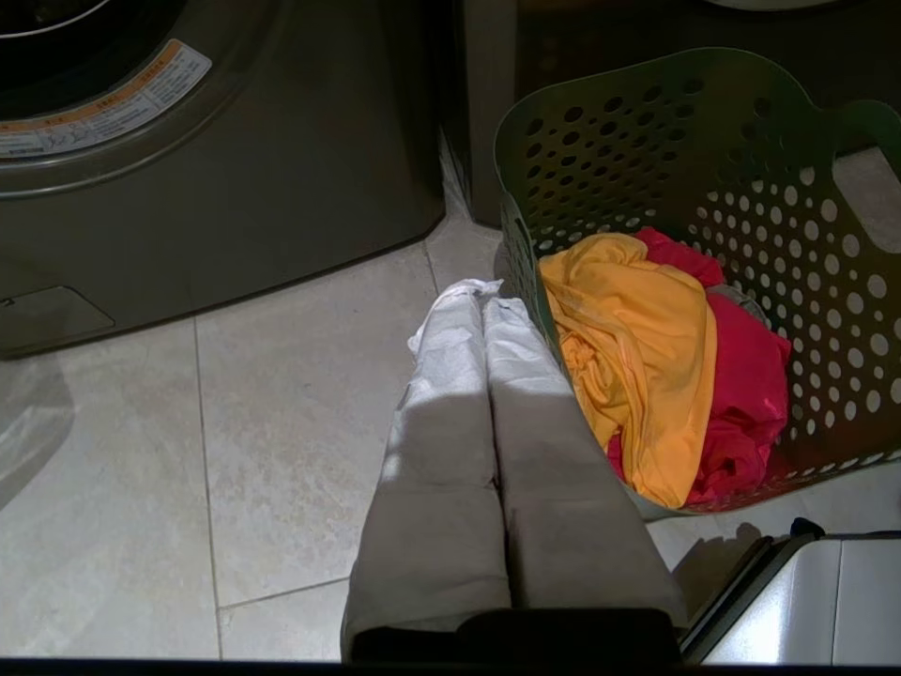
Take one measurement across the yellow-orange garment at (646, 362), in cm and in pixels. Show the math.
Physical size ≈ 27.5 cm
Opposite edges: (605, 234), (688, 491)
Size in the image = √((688 - 605)² + (491 - 234)²) = 270 px
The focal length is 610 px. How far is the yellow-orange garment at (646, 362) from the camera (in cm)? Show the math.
Depth = focal length · physical size / size in the image = 610 · 27.5 / 270 = 62.1 cm
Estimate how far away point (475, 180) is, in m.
0.76
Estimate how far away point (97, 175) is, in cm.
58.5
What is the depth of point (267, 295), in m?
0.85
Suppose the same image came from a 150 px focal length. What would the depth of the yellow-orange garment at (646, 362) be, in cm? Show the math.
Depth = focal length · physical size / size in the image = 150 · 27.5 / 270 = 15.3 cm
